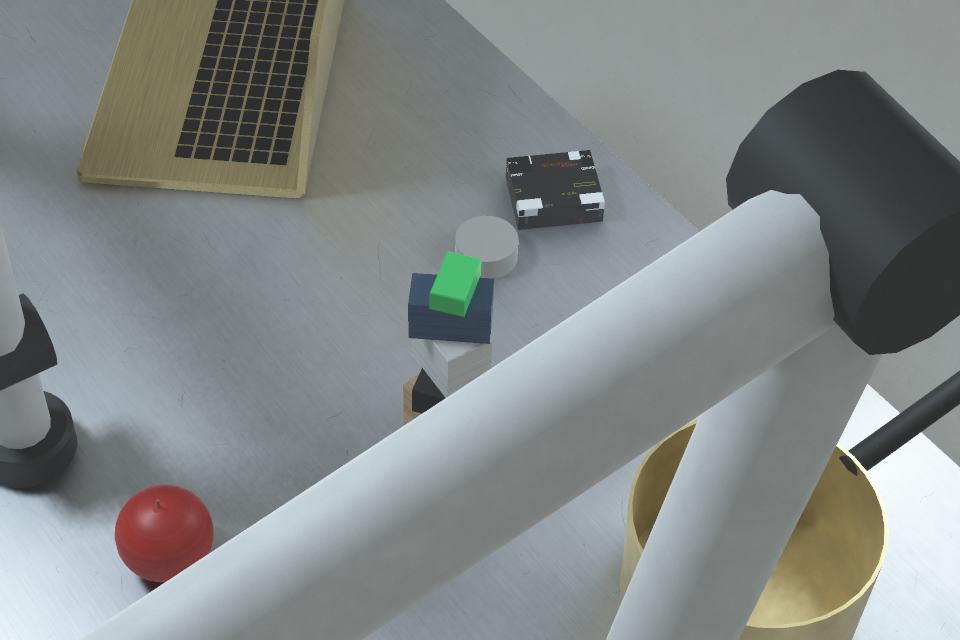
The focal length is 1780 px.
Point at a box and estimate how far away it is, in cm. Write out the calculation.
Location: (554, 189)
Opposite edges: (510, 194), (599, 185)
Apparent span = √((599 − 510)² + (194 − 185)²) = 89 px
Actual span ≈ 8.7 cm
Distance from the camera = focal length × actual span ÷ apparent span = 1780 × 8.7 ÷ 89 = 174.0 cm
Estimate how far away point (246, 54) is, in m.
1.861
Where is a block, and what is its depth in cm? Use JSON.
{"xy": [447, 322], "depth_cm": 143.4}
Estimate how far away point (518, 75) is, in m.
1.868
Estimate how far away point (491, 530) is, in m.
0.806
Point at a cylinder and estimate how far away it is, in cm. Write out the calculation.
Location: (489, 244)
Opposite edges: (455, 247), (517, 247)
Apparent span = 517 − 455 = 62 px
Actual span ≈ 5.8 cm
Distance from the camera = focal length × actual span ÷ apparent span = 1780 × 5.8 ÷ 62 = 166.5 cm
